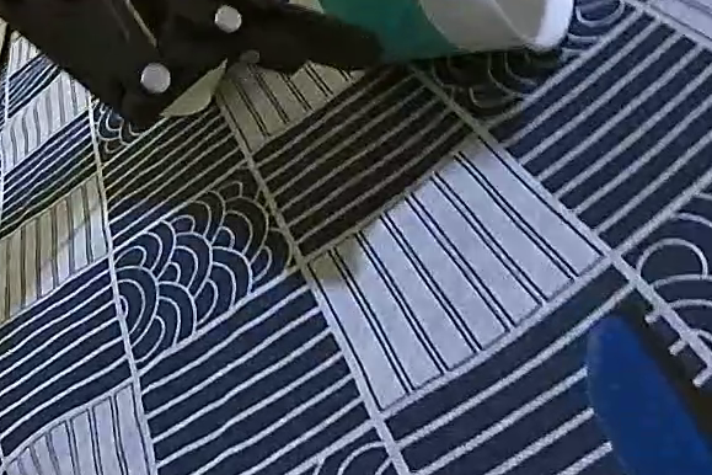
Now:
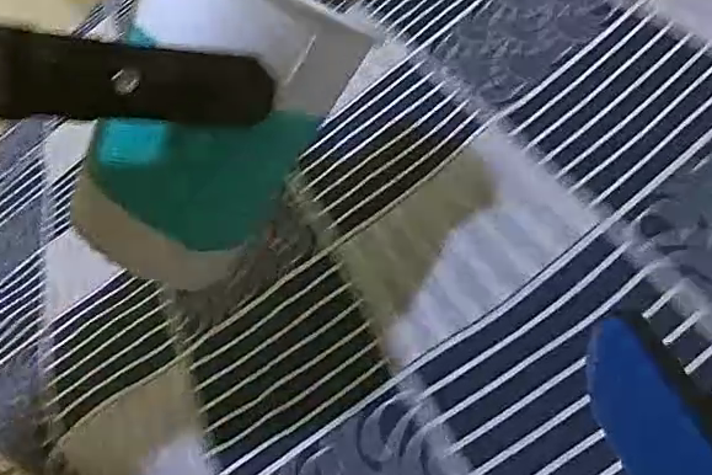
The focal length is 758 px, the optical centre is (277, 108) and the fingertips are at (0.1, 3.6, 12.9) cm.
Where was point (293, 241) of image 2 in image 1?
[258, 253]
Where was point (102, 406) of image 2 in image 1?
[51, 426]
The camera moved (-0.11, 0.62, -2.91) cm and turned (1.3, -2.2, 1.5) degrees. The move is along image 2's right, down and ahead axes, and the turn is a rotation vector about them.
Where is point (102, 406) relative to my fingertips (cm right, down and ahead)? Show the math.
In image 1: (51, 426)
Lens distortion: too large to triangulate
Estimated depth ≈ 29.2 cm
Right of the camera ≈ -7.3 cm
Down from the camera ≈ 12.4 cm
From the fingertips = (right, down, depth) - fingertips = (-7.3, 12.4, 29.2) - (0.1, 3.6, 12.9) = (-7.4, 8.8, 16.3) cm
If I closed now, would that point be between the fingertips? no
